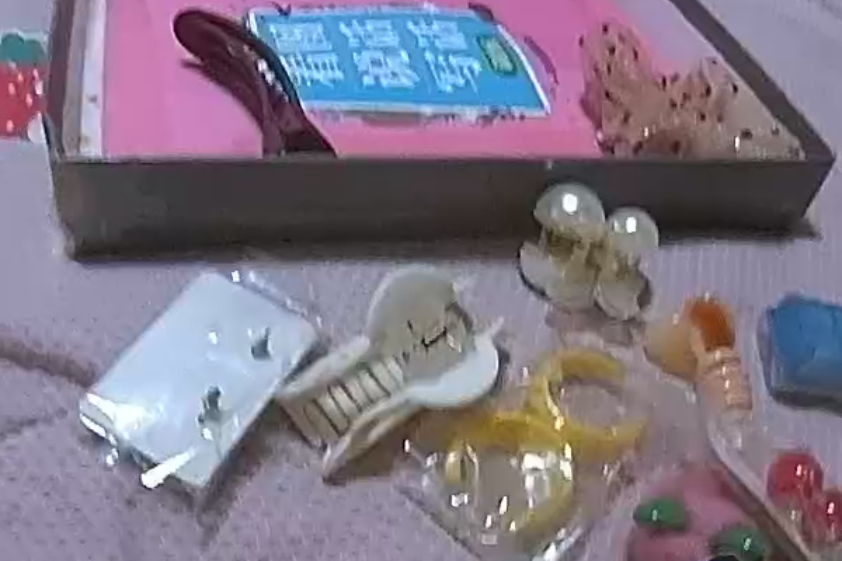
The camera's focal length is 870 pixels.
If a horizontal line swept down the image from its top edge, which would it touch first, the white earring card at <192, 396> or the beige dotted scrunchie?
Answer: the beige dotted scrunchie
If a tool must reach the beige dotted scrunchie from the side not facing the dark red hair clip at <249, 80>, is that left or right, from the camera's view?
Answer: right
If you faced the camera, which of your ears, left or right, would be farther from the beige dotted scrunchie?
Answer: right
Viewing this photo on a small screen that starts at the top and scrolls down, which of the beige dotted scrunchie or the white earring card at <192, 396> comes into view first?
Answer: the beige dotted scrunchie
If a tracker's offset is estimated x minus true x (rightward positive), and it put the estimate on the white earring card at <192, 396> when the truth was the pearl clip at <592, 251>, is the offset negative or positive?
Answer: negative
With a horizontal ruler's zero at the left edge of the photo, which has the larger reading, the dark red hair clip at <249, 80> or the pearl clip at <592, 251>?
Answer: the pearl clip
